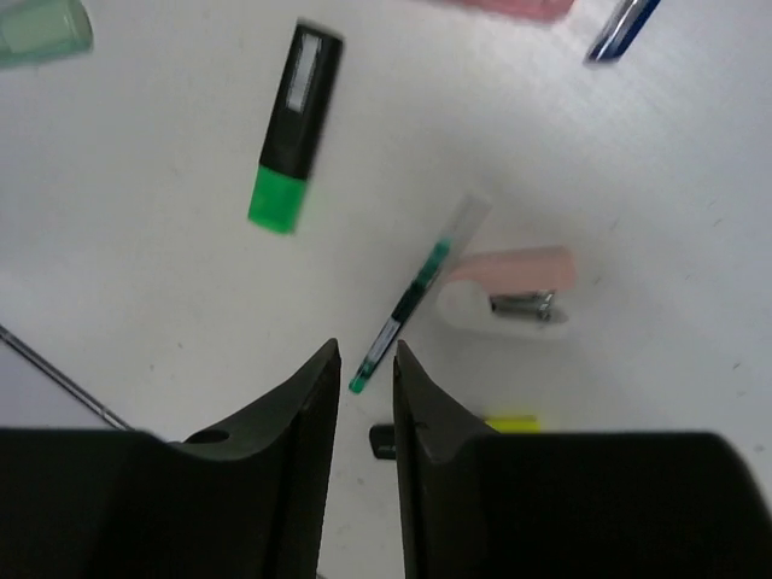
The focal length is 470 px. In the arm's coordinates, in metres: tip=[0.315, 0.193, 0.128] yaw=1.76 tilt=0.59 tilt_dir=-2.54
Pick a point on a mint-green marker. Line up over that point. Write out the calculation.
Mint-green marker: pixel (471, 214)
Going straight down, the gripper lands at: (432, 255)
Offset right in the picture ≈ 0.020 m
Offset up in the picture ≈ 0.023 m
Picture right, in the arm's axes = (cos(yaw), sin(yaw)) = (cos(1.76), sin(1.76)) = (-0.188, 0.982)
Picture up, in the arm's axes = (-sin(yaw), cos(yaw)) = (-0.982, -0.188)
Move = offset right × picture right + offset up × picture up = 0.020 × (-0.188, 0.982) + 0.023 × (-0.982, -0.188) = (-0.026, 0.015) m
Goal = tip + move = (0.315, 0.193) + (-0.026, 0.015) = (0.289, 0.208) m
Distance to move = √((-0.026)² + 0.015²) = 0.030 m
Lined up to begin with (within 0.02 m)? 0.030 ≥ 0.02, so no
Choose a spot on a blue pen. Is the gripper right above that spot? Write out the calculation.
Blue pen: pixel (618, 41)
Going straight down, the gripper lands at: (432, 255)
Offset right in the picture ≈ 0.077 m
Offset up in the picture ≈ 0.101 m
Picture right, in the arm's axes = (cos(yaw), sin(yaw)) = (cos(1.76), sin(1.76)) = (-0.188, 0.982)
Picture up, in the arm's axes = (-sin(yaw), cos(yaw)) = (-0.982, -0.188)
Move = offset right × picture right + offset up × picture up = 0.077 × (-0.188, 0.982) + 0.101 × (-0.982, -0.188) = (-0.114, 0.057) m
Goal = tip + move = (0.315, 0.193) + (-0.114, 0.057) = (0.201, 0.250) m
Distance to move = √((-0.114)² + 0.057²) = 0.127 m
Lined up (within 0.02 m)? 0.127 ≥ 0.02, so no
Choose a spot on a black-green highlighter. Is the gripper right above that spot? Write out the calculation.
Black-green highlighter: pixel (311, 65)
Going straight down, the gripper lands at: (432, 255)
Offset right in the picture ≈ -0.060 m
Offset up in the picture ≈ 0.093 m
Picture right, in the arm's axes = (cos(yaw), sin(yaw)) = (cos(1.76), sin(1.76)) = (-0.188, 0.982)
Picture up, in the arm's axes = (-sin(yaw), cos(yaw)) = (-0.982, -0.188)
Move = offset right × picture right + offset up × picture up = -0.060 × (-0.188, 0.982) + 0.093 × (-0.982, -0.188) = (-0.080, -0.076) m
Goal = tip + move = (0.315, 0.193) + (-0.080, -0.076) = (0.235, 0.117) m
Distance to move = √((-0.080)² + (-0.076)²) = 0.110 m
Lined up (within 0.02 m)? 0.110 ≥ 0.02, so no
